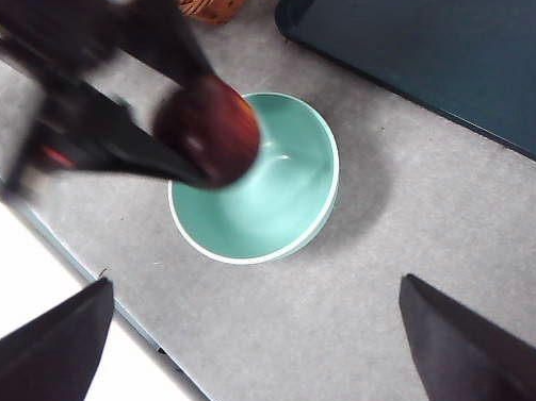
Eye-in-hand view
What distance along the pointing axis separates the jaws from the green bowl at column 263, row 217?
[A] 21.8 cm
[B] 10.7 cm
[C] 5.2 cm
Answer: [A] 21.8 cm
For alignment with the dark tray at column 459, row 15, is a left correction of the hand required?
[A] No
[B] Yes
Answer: [A] No
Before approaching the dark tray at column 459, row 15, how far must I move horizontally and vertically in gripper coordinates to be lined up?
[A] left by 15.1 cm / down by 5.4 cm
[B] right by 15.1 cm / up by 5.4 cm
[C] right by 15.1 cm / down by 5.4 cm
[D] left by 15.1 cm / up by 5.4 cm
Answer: [B] right by 15.1 cm / up by 5.4 cm
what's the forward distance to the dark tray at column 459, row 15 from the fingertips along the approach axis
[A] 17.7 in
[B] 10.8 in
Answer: [B] 10.8 in
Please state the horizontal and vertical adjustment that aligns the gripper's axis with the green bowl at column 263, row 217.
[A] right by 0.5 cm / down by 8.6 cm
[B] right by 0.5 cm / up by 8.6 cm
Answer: [A] right by 0.5 cm / down by 8.6 cm
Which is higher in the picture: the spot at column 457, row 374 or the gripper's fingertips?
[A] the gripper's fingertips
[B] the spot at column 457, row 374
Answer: [A] the gripper's fingertips
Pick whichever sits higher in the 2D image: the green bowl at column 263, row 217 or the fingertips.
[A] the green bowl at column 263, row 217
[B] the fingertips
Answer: [A] the green bowl at column 263, row 217
